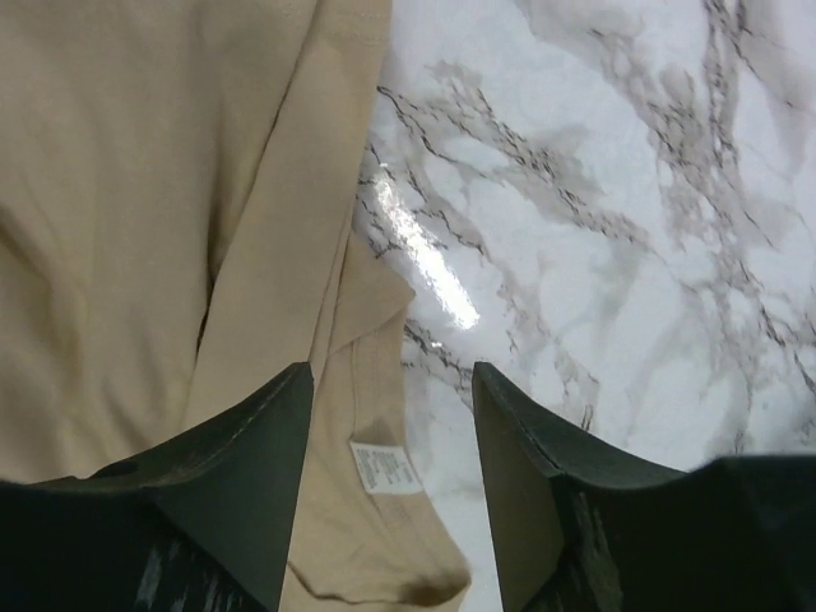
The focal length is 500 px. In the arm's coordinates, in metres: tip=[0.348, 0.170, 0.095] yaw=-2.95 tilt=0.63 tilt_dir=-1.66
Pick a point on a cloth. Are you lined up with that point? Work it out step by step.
Cloth: at (182, 137)
Where the gripper would land if it went straight down: (364, 310)
Gap right in the image ≈ -0.060 m
Gap up in the image ≈ 0.070 m
Image right, in the arm's axes = (cos(yaw), sin(yaw)) = (cos(-2.95), sin(-2.95)) = (-0.982, -0.190)
Image up, in the arm's axes = (-sin(yaw), cos(yaw)) = (0.190, -0.982)
Move = gap right · image right + gap up · image up = -0.060 · (-0.982, -0.190) + 0.070 · (0.190, -0.982) = (0.072, -0.057) m
Goal = tip + move = (0.348, 0.170) + (0.072, -0.057) = (0.420, 0.113) m
Length of the move = √(0.072² + (-0.057)²) = 0.092 m
Lined up (within 0.02 m)? 0.092 ≥ 0.02, so no
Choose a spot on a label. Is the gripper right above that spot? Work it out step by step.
Label: at (384, 466)
Where the gripper would land if it went straight down: (364, 310)
Gap right in the image ≈ 0.008 m
Gap up in the image ≈ -0.081 m
Image right, in the arm's axes = (cos(yaw), sin(yaw)) = (cos(-2.95), sin(-2.95)) = (-0.982, -0.190)
Image up, in the arm's axes = (-sin(yaw), cos(yaw)) = (0.190, -0.982)
Move = gap right · image right + gap up · image up = 0.008 · (-0.982, -0.190) + (-0.081) · (0.190, -0.982) = (-0.023, 0.078) m
Goal = tip + move = (0.348, 0.170) + (-0.023, 0.078) = (0.325, 0.248) m
Length of the move = √((-0.023)² + 0.078²) = 0.081 m
Lined up (within 0.02 m)? 0.081 ≥ 0.02, so no
